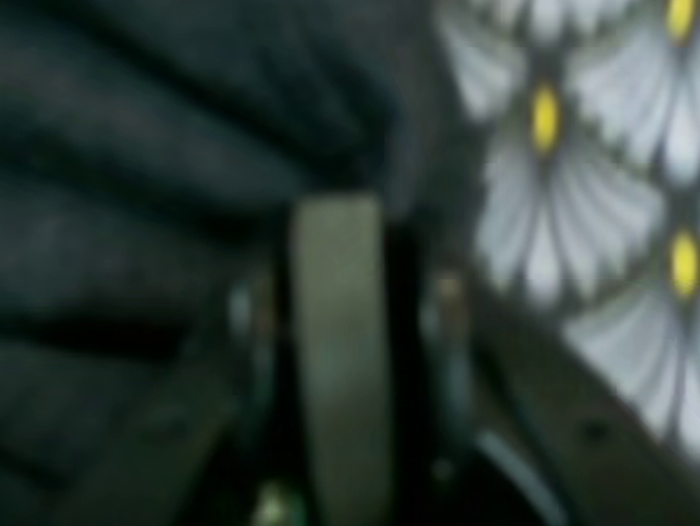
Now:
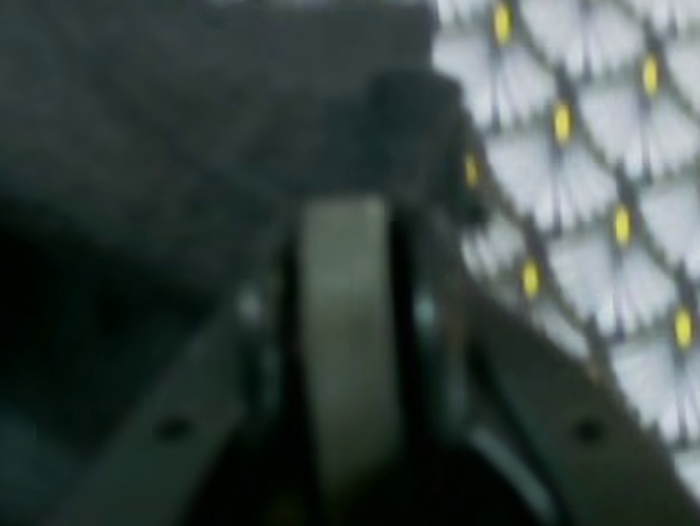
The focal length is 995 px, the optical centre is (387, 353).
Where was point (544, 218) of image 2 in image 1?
[557, 16]
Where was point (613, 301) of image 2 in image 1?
[696, 119]
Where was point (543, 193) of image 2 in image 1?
out of view
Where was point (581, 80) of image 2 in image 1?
out of view
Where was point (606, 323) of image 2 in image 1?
[691, 156]
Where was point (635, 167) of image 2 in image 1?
out of view
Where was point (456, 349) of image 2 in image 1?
on the gripper
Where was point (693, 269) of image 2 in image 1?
out of view
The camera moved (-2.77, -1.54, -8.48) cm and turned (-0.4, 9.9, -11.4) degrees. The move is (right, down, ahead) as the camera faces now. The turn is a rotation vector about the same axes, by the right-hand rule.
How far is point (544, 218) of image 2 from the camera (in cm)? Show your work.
Same point in image 1: (557, 16)
Lens distortion: small
Corrected for the turn = (557, 16) rotated by (0.4, -9.9, 11.4) degrees = (447, 38)
Disparity in y = 38 - 218 = -180 px
Pixels from centre = 38 - 353 = -315 px
Depth = (focal length * move down - pixels from centre * move ahead) / disparity = (995 * (-1.54) - (-315) * (-8.48)) / (-180) = (-1532.3 - 2671.2) / (-180) = -4203.5 / (-180) = 23.4 cm
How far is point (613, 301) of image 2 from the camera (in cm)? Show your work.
Same point in image 1: (696, 119)
Lens distortion: small
Corrected for the turn = (696, 119) rotated by (0.4, -9.9, 11.4) degrees = (555, 168)
Disparity in y = 168 - 301 = -133 px
Pixels from centre = 168 - 353 = -185 px
Depth = (focal length * move down - pixels from centre * move ahead) / disparity = (995 * (-1.54) - (-185) * (-8.48)) / (-133) = (-1532.3 - 1568.8) / (-133) = -3101.1 / (-133) = 23.3 cm
